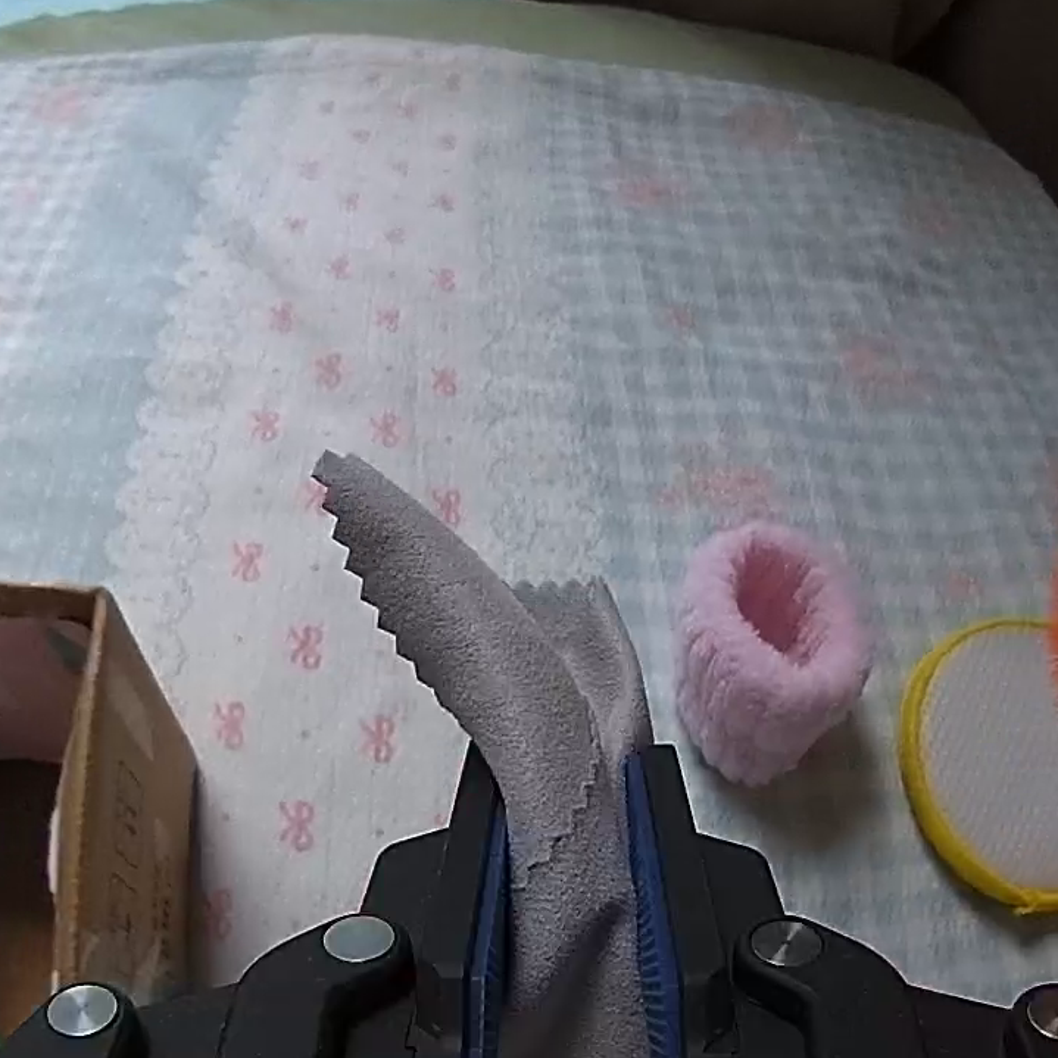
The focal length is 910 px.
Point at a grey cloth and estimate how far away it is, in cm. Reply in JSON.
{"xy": [536, 665], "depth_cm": 11.3}
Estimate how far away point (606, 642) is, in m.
0.128
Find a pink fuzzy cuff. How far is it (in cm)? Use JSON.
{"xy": [773, 632], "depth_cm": 27.7}
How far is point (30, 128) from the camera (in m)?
0.433
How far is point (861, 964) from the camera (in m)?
0.075
